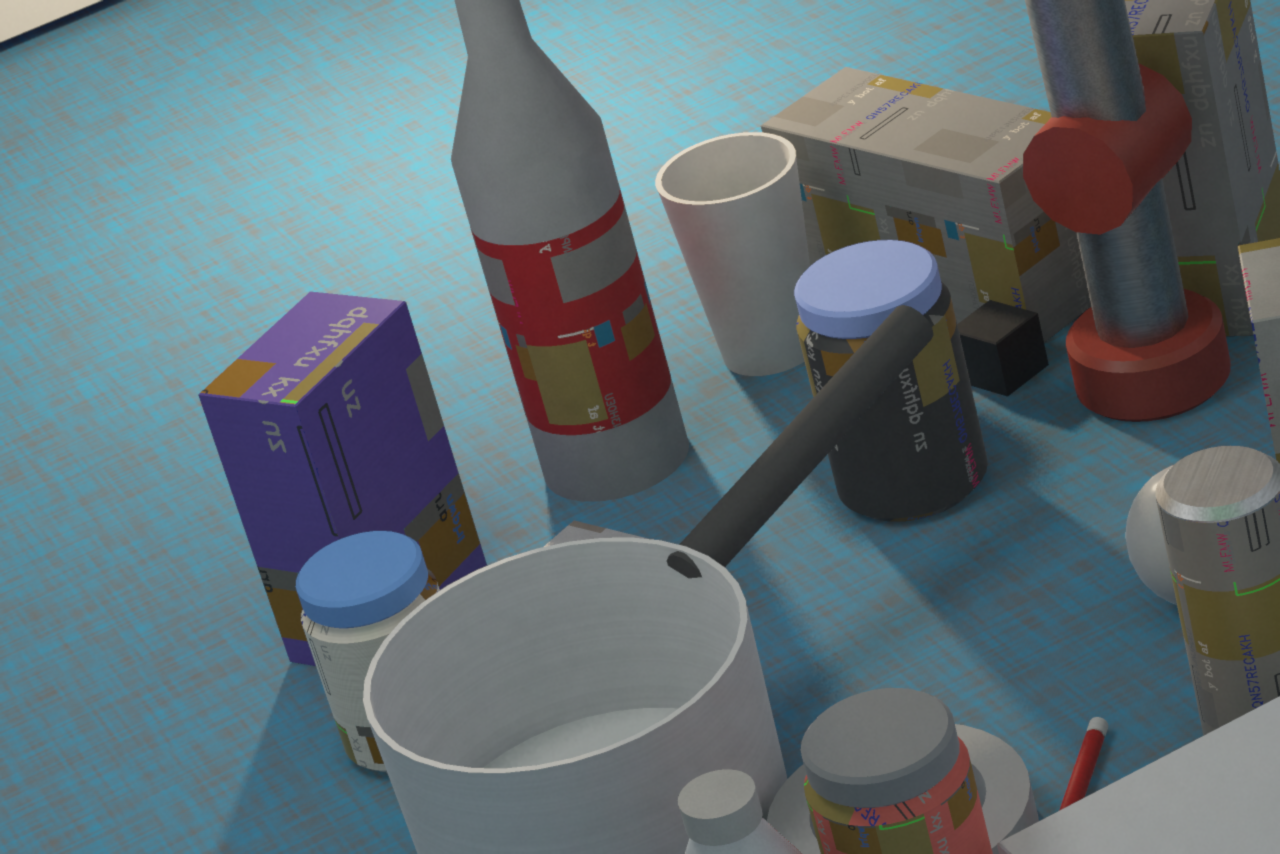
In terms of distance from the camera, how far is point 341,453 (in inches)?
71.70

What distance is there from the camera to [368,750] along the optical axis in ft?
5.866

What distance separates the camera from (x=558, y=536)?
1.887 meters

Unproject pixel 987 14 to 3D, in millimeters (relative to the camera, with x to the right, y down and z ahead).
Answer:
(207, -245, 2325)

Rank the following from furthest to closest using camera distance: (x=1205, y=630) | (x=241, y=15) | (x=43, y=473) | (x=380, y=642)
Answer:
(x=241, y=15), (x=43, y=473), (x=380, y=642), (x=1205, y=630)

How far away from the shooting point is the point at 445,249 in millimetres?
2232

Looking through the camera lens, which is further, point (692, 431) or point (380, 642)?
point (692, 431)

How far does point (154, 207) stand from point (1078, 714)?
857mm

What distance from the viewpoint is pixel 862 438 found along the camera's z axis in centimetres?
185.0

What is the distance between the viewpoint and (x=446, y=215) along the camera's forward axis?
2.268 metres

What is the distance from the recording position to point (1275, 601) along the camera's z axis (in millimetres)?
1604

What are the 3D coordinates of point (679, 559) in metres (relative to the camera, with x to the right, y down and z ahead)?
(0.017, 0.058, 1.723)

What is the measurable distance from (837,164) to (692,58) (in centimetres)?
36.8

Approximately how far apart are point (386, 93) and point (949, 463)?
2.247 feet

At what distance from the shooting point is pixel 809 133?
202.6 centimetres

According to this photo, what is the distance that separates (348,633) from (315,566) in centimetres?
4.1
